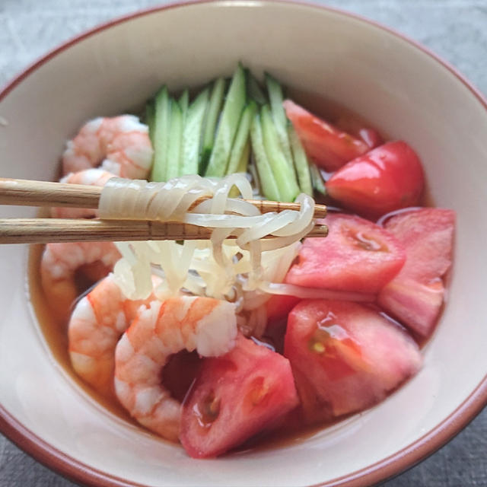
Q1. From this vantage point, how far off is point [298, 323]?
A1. Approximately 27.9 cm

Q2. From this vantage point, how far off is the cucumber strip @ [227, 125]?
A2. Approximately 33.2 cm

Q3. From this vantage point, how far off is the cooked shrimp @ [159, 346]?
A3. Approximately 26.8 cm

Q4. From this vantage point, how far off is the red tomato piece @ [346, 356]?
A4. Approximately 27.3 cm

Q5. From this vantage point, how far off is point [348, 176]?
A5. Approximately 31.2 cm

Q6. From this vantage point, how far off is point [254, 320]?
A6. Approximately 29.3 cm

